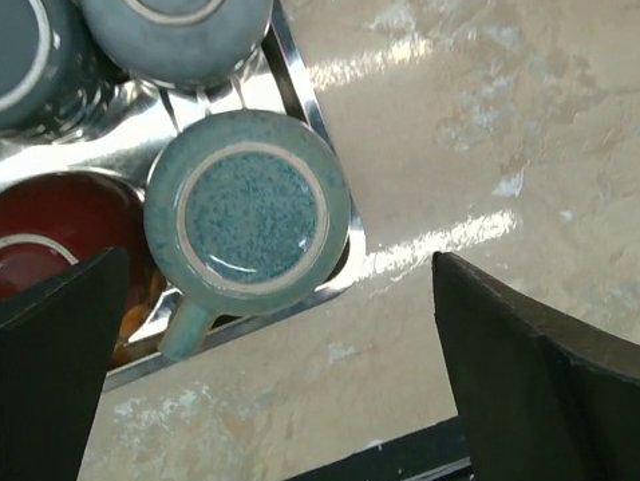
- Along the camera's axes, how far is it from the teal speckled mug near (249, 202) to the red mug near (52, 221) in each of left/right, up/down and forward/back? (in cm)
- Left 9.5 cm, down 0.9 cm, forward 0.4 cm
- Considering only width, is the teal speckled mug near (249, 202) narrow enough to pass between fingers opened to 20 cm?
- Yes
